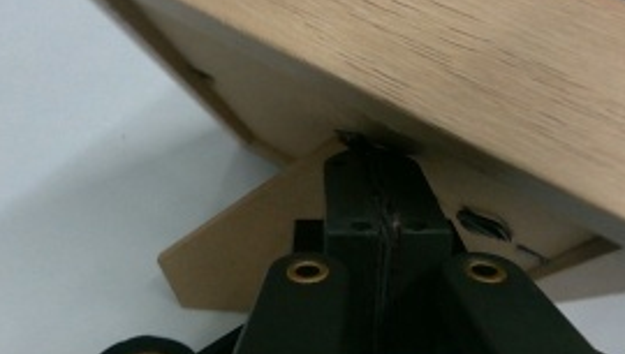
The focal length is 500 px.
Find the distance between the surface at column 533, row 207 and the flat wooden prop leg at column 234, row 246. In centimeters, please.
8.0 cm

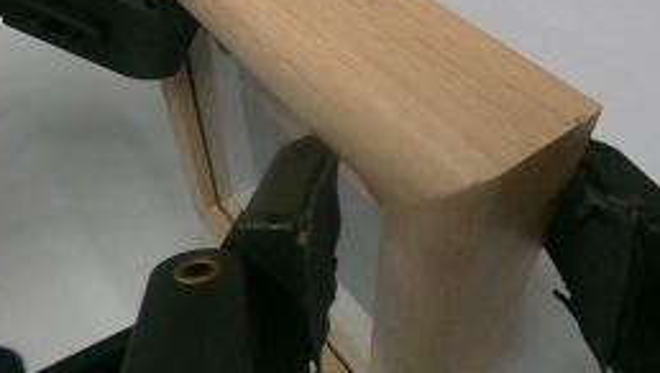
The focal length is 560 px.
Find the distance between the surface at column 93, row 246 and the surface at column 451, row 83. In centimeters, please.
18.5 cm

